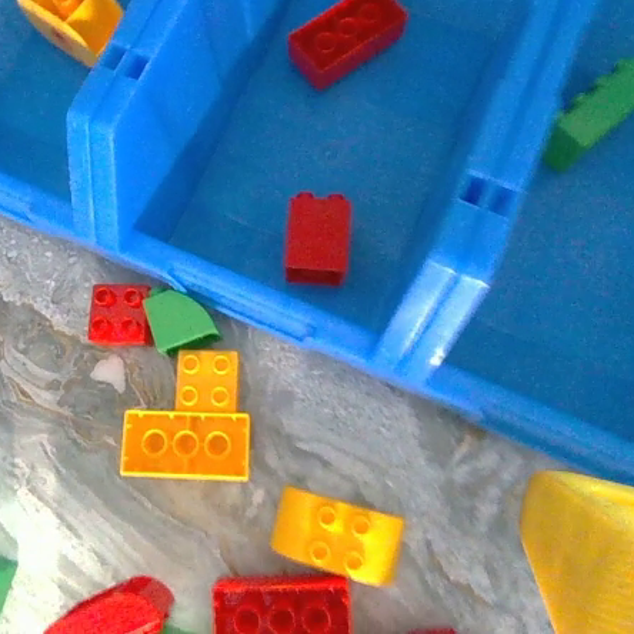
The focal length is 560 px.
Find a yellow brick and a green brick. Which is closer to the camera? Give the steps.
Yellow brick: pixel (70, 9), depth ~ 32.5 cm
Green brick: pixel (603, 109), depth ~ 28.6 cm
Comparison: 28.6 < 32.5
Closer to the camera: green brick
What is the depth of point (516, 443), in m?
0.285
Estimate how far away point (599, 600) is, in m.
0.075
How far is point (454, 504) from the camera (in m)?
0.281
